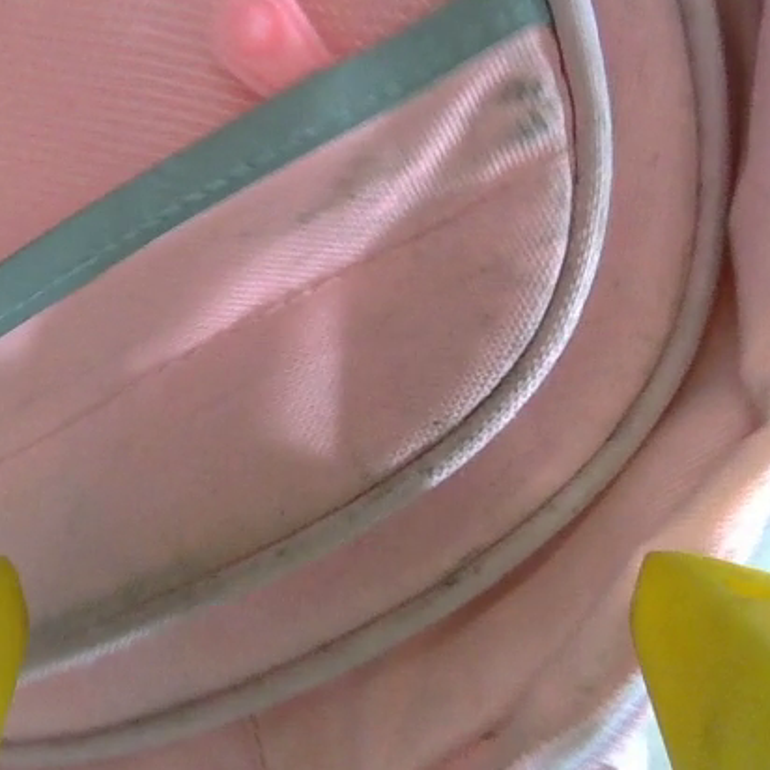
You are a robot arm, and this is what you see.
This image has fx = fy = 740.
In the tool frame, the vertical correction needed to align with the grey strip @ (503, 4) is 6.8 cm up.
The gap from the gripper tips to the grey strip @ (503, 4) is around 8.1 cm.
